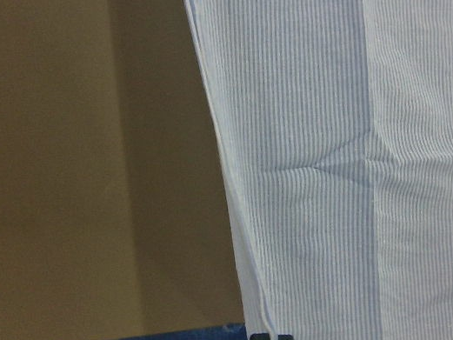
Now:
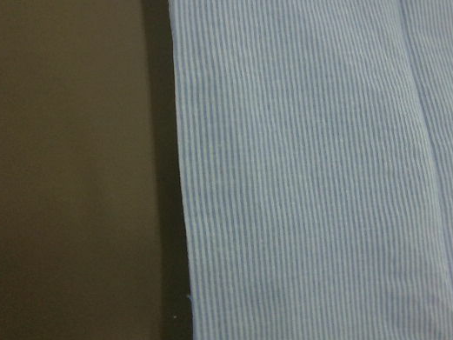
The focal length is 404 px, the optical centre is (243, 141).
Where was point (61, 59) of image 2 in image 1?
out of view
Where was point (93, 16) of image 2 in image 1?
out of view
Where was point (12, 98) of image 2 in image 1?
out of view
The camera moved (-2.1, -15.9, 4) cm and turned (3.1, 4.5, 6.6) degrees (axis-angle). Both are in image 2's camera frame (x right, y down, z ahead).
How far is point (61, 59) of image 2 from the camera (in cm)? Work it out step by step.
Same point in image 1: out of view, so can't triangulate
Estimated depth ~ 16.9 cm
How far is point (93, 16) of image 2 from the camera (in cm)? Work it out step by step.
Same point in image 1: out of view, so can't triangulate
Estimated depth ~ 17.5 cm
